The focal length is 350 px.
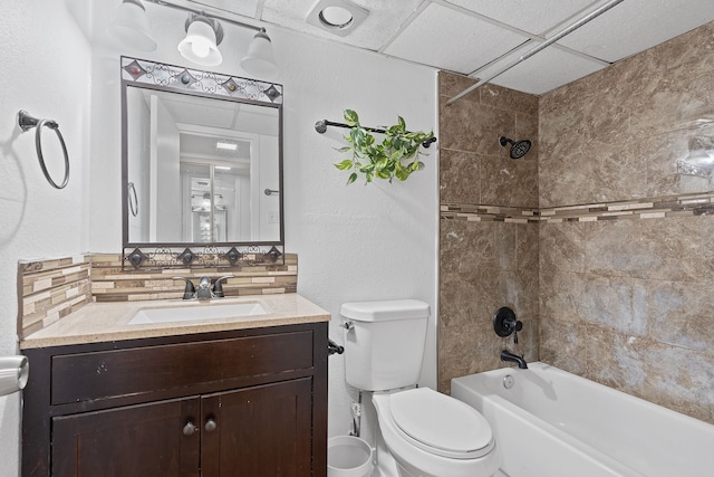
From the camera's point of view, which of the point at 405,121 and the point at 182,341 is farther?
the point at 405,121

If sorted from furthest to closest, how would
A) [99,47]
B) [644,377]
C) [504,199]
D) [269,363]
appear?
[504,199] → [644,377] → [99,47] → [269,363]

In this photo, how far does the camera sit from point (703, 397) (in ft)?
5.36

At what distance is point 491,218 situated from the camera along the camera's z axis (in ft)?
7.36

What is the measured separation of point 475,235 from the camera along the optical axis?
2.19 metres

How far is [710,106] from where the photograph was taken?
5.32ft

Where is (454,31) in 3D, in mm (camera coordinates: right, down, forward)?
(479, -1014, 1708)

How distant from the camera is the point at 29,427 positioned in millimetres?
905

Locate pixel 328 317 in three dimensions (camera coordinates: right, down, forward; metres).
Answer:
(-0.10, 0.28, 1.25)

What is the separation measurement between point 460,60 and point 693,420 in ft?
7.00

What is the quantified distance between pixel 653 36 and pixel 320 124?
1709mm

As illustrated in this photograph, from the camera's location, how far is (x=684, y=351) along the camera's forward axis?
1701 mm

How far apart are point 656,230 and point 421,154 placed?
1.29 m

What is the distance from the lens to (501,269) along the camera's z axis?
89.4 inches

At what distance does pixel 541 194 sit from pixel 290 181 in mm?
1758

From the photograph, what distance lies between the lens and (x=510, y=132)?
2324mm

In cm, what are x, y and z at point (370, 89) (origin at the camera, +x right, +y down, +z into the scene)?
(8, -83, 194)

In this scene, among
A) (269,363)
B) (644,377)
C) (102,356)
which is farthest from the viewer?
(644,377)

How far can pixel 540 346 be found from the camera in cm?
241

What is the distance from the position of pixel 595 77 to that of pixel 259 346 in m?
2.41

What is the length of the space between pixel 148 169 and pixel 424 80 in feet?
5.11

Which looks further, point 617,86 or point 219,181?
point 617,86
